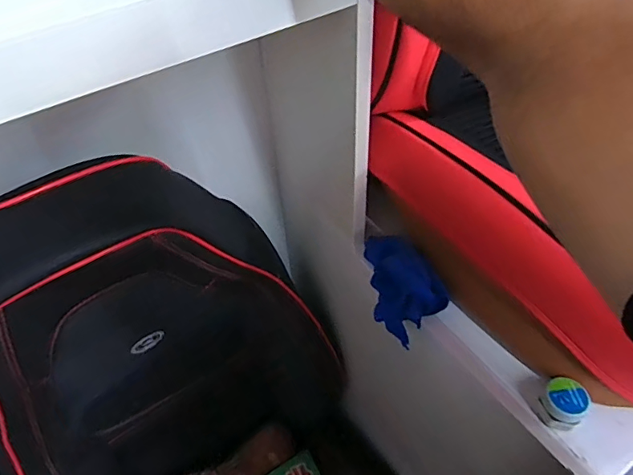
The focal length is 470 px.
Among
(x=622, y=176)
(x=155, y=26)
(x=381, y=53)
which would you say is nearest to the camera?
(x=622, y=176)

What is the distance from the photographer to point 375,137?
56.2 centimetres

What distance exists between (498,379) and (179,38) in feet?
1.45

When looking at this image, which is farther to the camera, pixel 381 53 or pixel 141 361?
pixel 141 361

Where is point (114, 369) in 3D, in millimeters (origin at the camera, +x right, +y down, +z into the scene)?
(-276, 180, 638)

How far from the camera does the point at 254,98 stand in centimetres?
66.0

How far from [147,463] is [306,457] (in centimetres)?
28.9

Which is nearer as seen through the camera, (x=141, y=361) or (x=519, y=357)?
(x=519, y=357)

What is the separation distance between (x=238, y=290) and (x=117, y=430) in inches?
10.99

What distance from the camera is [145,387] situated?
69.8 cm

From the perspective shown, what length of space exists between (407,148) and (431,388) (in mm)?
316

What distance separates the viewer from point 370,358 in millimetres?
783

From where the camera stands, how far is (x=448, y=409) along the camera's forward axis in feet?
2.00

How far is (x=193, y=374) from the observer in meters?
0.74

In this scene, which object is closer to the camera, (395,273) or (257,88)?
(395,273)

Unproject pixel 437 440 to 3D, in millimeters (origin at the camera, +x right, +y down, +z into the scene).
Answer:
(175, 294, 690)

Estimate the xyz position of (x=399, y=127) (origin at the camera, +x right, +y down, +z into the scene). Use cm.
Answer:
(9.4, -12.6, 54.5)

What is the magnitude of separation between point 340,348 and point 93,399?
16.57 inches

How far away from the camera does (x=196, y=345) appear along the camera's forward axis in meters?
0.71

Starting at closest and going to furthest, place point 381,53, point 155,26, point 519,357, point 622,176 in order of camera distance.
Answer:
1. point 622,176
2. point 155,26
3. point 381,53
4. point 519,357

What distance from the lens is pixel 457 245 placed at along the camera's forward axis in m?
0.50

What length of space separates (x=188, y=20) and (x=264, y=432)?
0.73m

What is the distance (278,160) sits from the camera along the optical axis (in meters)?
0.72
